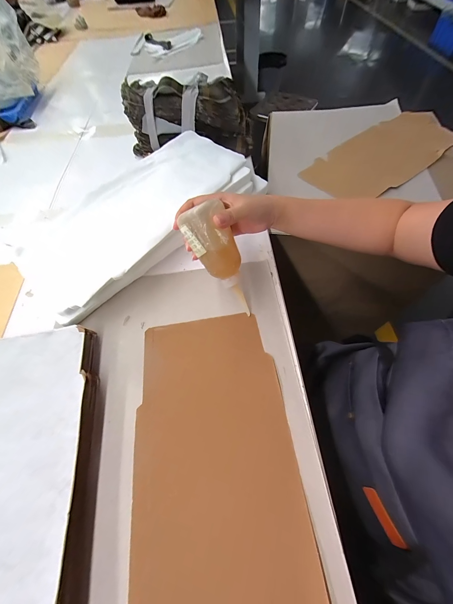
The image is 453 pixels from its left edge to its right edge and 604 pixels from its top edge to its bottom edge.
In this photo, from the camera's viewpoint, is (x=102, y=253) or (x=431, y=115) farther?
(x=431, y=115)

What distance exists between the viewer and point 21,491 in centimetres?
26.6

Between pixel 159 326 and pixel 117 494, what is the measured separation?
212 millimetres

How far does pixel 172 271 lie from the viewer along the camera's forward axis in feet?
1.419

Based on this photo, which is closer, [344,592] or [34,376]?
[344,592]

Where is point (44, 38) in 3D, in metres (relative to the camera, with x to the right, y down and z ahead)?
(-0.796, -1.149, 1.059)

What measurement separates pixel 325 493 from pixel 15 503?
33.8 centimetres

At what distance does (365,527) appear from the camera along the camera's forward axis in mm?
320

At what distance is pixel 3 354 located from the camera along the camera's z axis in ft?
1.116

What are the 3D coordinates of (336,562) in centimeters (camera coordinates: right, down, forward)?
(10.9, 25.9, 24.1)

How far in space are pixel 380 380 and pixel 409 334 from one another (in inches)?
4.96

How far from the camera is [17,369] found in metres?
0.330

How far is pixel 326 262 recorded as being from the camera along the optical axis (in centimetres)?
57.9

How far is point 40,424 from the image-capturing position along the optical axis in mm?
296

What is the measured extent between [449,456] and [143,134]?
736mm

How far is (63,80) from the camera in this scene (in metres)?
0.927

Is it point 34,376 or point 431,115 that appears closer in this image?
point 34,376

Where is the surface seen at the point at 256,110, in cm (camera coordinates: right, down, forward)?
(15.6, -98.4, 124.9)

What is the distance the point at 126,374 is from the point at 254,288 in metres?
0.238

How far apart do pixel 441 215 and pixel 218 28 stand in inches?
50.68

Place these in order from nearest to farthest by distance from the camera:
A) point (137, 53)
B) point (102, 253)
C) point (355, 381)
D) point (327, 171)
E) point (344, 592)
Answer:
point (344, 592)
point (355, 381)
point (102, 253)
point (327, 171)
point (137, 53)

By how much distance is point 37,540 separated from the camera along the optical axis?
24.5cm

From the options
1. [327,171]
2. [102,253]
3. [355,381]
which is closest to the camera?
[355,381]
